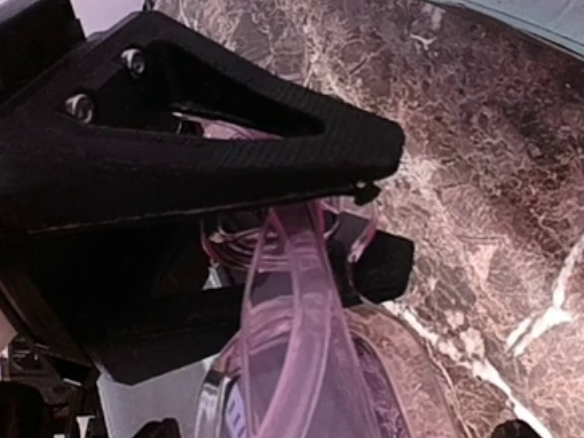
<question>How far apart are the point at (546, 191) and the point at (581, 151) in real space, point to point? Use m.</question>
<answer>roughly 0.021 m</answer>
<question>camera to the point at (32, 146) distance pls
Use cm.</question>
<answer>I'd say 9.2 cm.</answer>
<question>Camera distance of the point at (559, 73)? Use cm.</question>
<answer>The point at (559, 73) sits about 18.4 cm away.</answer>
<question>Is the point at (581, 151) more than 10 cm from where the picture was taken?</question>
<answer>yes</answer>
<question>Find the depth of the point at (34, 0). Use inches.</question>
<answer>It's 4.7 in away.</answer>
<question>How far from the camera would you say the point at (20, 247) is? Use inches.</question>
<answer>Around 4.3 in.</answer>
